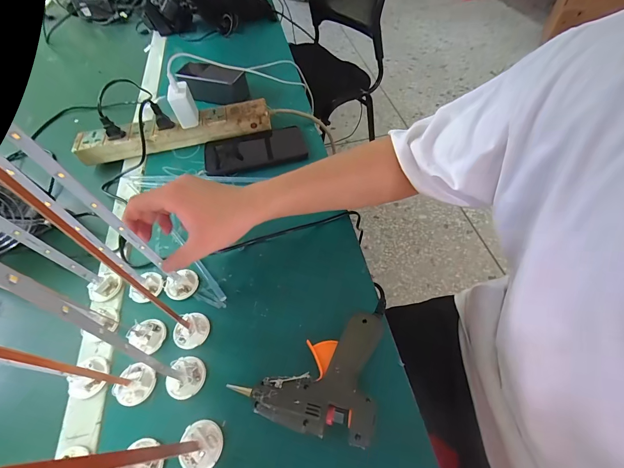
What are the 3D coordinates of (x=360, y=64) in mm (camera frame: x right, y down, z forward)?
(385, -1330, 2311)

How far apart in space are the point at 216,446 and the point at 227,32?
87.9cm

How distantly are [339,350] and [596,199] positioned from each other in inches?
8.97

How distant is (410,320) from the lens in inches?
21.50

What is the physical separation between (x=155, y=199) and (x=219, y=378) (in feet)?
0.620

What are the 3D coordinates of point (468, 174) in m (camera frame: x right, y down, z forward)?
(0.147, -0.056, 0.275)

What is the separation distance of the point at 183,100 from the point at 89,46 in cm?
82.6

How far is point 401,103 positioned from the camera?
1.791 metres

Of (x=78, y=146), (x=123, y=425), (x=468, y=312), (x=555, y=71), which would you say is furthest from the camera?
(x=78, y=146)

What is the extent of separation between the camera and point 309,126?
519 mm

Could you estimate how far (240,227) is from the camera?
30.1 cm

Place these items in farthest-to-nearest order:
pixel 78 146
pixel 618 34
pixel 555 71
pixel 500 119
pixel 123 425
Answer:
pixel 78 146, pixel 123 425, pixel 500 119, pixel 555 71, pixel 618 34

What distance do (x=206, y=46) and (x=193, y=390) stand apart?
2.642 ft

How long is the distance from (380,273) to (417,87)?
4.544 feet

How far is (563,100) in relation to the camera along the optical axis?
0.197 meters

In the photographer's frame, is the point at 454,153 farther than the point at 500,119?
Yes

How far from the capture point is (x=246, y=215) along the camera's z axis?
299mm

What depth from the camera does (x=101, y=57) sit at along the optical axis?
935 millimetres

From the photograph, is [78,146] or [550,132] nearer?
[550,132]

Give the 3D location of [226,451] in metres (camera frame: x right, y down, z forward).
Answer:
(-0.077, 0.197, 0.266)

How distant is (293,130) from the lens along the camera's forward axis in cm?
50.7

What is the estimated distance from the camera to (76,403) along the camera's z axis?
0.975 feet

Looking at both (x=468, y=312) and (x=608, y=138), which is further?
(x=468, y=312)
